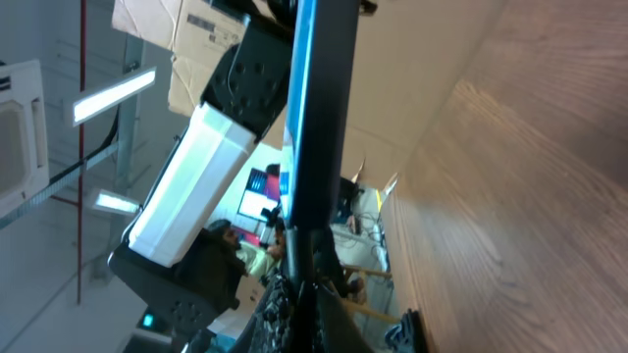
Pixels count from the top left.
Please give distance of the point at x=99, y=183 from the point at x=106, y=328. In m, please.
1.88 meters.
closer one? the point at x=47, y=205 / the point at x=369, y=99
The point at x=369, y=99.
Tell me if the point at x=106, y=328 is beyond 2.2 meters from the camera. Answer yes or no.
Yes.
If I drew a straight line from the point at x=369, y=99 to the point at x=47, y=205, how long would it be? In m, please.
4.18 meters.
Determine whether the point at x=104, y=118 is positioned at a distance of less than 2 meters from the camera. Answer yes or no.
No.
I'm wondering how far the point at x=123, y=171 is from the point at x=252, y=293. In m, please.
4.55 meters.
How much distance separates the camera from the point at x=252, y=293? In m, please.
0.38 meters.
